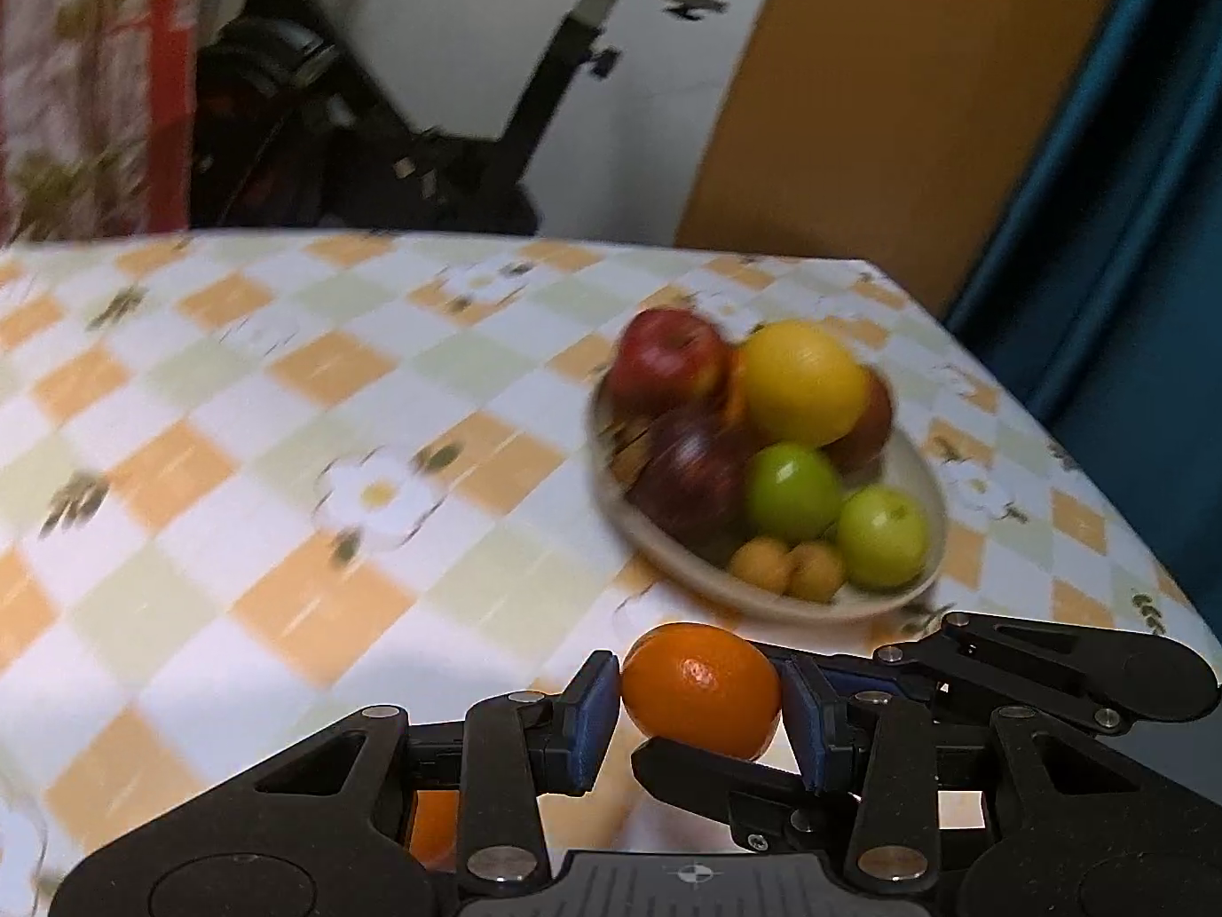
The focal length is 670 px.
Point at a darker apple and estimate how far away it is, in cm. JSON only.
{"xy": [673, 357], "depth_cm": 30.1}
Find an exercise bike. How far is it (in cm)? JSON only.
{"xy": [298, 137], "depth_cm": 82.5}
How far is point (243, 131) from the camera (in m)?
0.795
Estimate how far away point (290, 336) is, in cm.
31.1
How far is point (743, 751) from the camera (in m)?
0.145
